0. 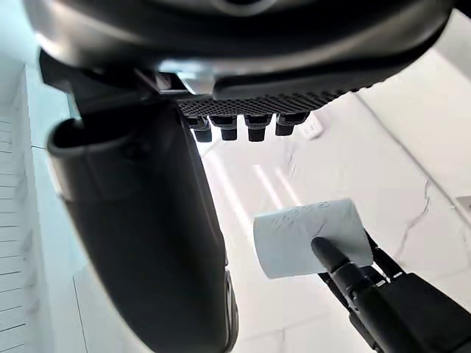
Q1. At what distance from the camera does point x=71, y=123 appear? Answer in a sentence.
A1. Point x=71, y=123 sits 5.0 centimetres from the camera.

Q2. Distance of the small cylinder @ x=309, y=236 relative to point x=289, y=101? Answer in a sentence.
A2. The small cylinder @ x=309, y=236 lies at a distance from point x=289, y=101 of about 19.0 centimetres.

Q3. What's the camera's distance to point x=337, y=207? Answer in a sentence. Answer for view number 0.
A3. The distance between the lens and point x=337, y=207 is 23.2 centimetres.

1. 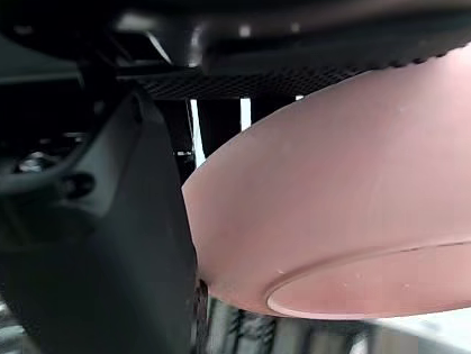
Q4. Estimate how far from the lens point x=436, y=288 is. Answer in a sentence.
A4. The depth of point x=436, y=288 is 16.6 centimetres.

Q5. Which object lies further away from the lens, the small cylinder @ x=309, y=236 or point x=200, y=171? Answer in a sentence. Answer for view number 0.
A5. From the camera's viewpoint, the farther of the small cylinder @ x=309, y=236 and point x=200, y=171 is the small cylinder @ x=309, y=236.

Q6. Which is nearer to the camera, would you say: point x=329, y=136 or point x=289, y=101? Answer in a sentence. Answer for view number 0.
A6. Of the two, point x=329, y=136 and point x=289, y=101, the one nearest the camera is point x=289, y=101.

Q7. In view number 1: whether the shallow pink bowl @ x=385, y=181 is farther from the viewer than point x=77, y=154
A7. yes

